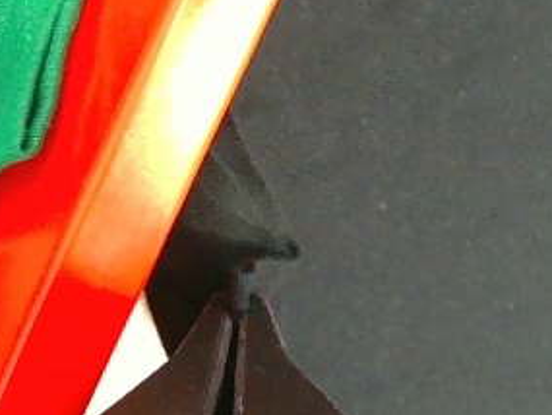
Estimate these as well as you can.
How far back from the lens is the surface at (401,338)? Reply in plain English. Approximately 224 mm.
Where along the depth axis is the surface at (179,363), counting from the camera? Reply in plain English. 106 mm.
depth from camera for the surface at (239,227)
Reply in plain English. The camera is 153 mm from the surface at (239,227).
